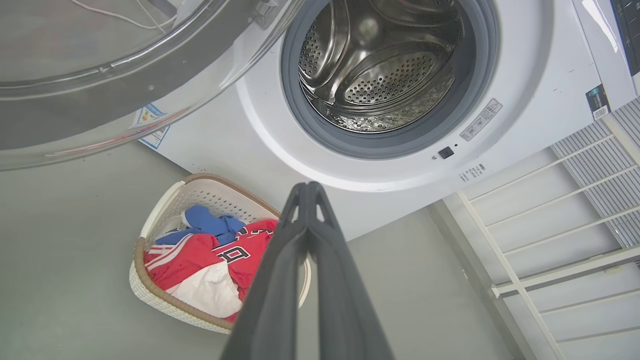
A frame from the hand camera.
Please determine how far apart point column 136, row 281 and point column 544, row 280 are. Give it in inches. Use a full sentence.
distance from point column 136, row 281 to point column 544, row 280 is roughly 79.6 inches
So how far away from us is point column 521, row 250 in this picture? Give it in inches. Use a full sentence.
From where the picture was taken, point column 521, row 250 is about 60.5 inches away.
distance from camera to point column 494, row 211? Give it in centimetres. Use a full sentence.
The depth of point column 494, row 211 is 170.1 centimetres.
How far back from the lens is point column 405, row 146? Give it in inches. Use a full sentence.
From where the picture was taken, point column 405, row 146 is about 19.5 inches away.
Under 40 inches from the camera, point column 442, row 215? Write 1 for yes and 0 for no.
0
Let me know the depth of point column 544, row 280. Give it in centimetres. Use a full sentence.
Point column 544, row 280 is at a depth of 141.2 centimetres.
